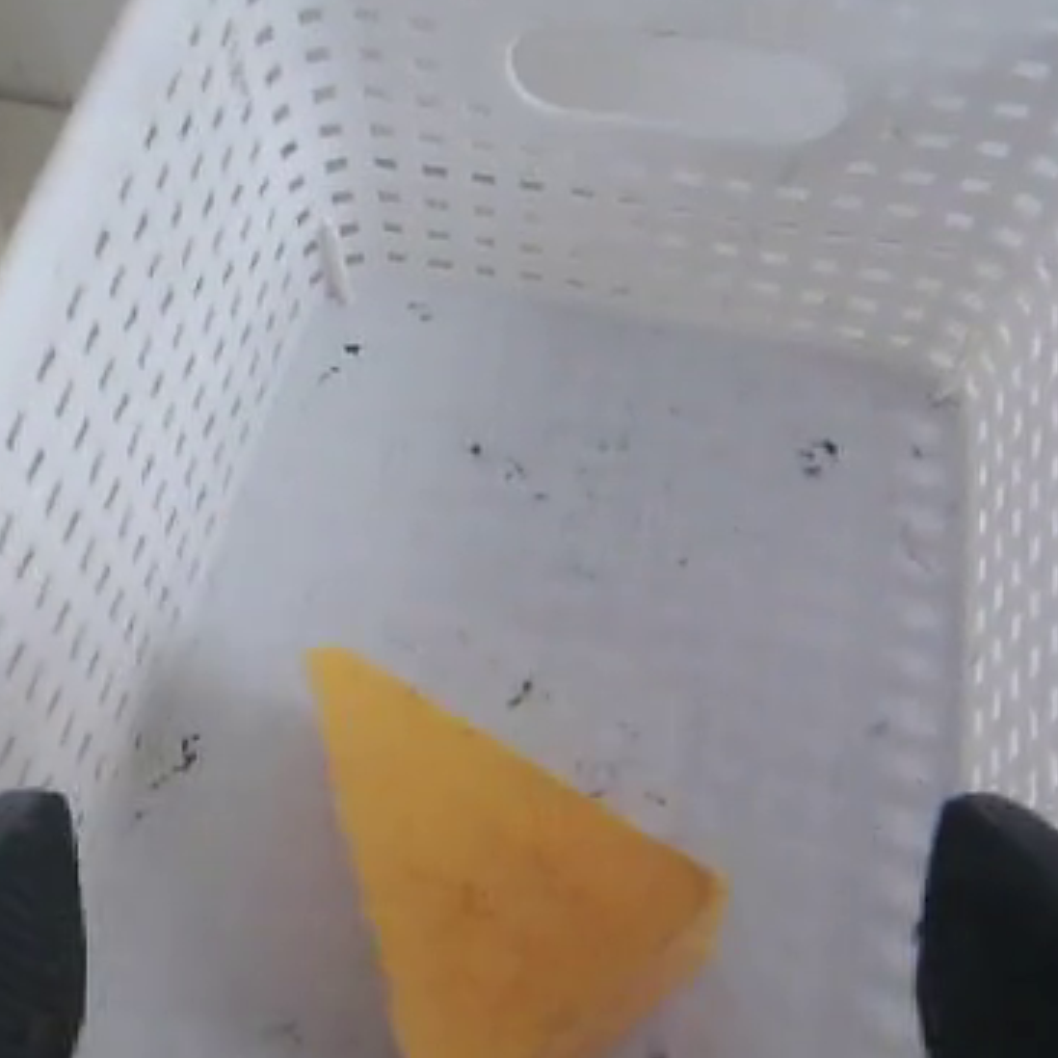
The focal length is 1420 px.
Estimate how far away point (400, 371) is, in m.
0.264
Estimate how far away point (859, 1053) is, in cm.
20.5
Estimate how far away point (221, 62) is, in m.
0.211
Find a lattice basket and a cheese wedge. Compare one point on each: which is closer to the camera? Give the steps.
Lattice basket: at (680, 322), depth ≈ 26.8 cm
Cheese wedge: at (539, 923), depth ≈ 18.2 cm
Depths: 18.2 < 26.8
Closer to the camera: cheese wedge
